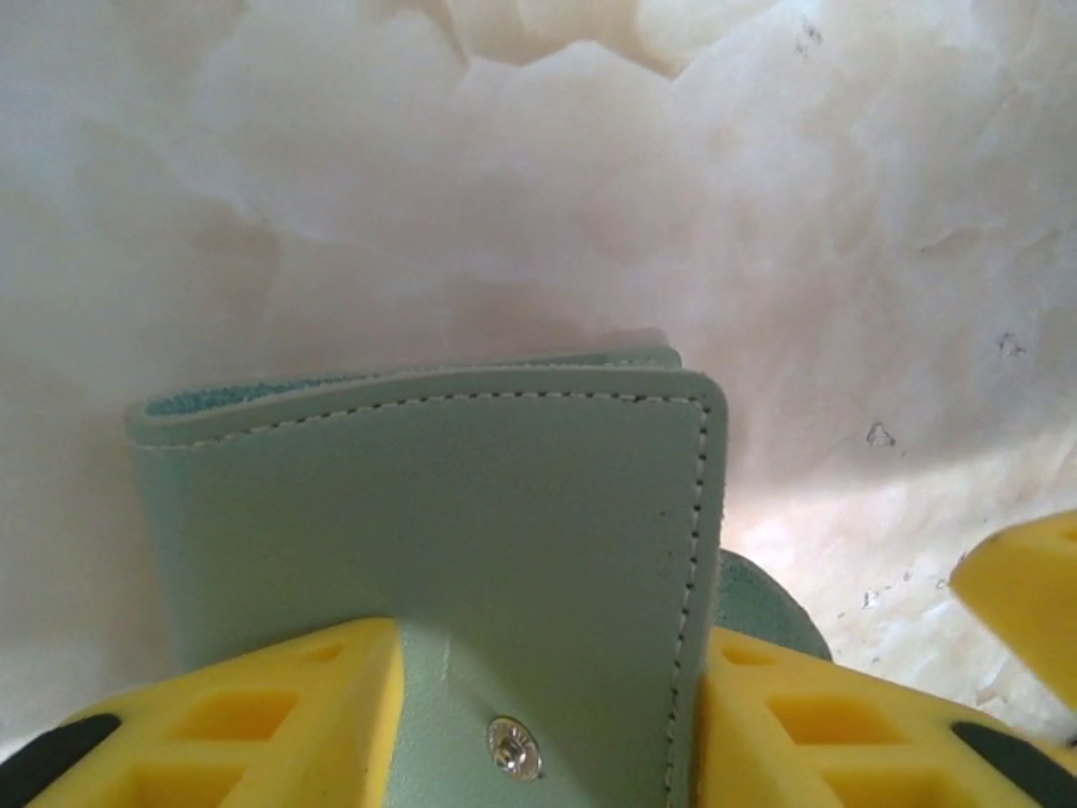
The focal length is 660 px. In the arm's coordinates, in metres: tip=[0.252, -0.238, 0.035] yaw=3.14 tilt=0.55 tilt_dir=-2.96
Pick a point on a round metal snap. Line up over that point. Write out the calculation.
Round metal snap: pixel (514, 748)
Going straight down, the gripper lands at: (533, 651)
Error right in the picture ≈ -0.008 m
Error up in the picture ≈ -0.005 m
Picture right, in the arm's axes = (cos(yaw), sin(yaw)) = (cos(3.14), sin(3.14)) = (-1.000, 0.002)
Picture up, in the arm's axes = (-sin(yaw), cos(yaw)) = (-0.002, -1.000)
Move = error right × picture right + error up × picture up = -0.008 × (-1.000, 0.002) + (-0.005) × (-0.002, -1.000) = (0.008, 0.005) m
Goal = tip + move = (0.252, -0.238) + (0.008, 0.005) = (0.260, -0.233) m
Distance to move = √(0.008² + 0.005²) = 0.009 m
Lined up to begin with (within 0.02 m)? 0.009 < 0.02, so yes
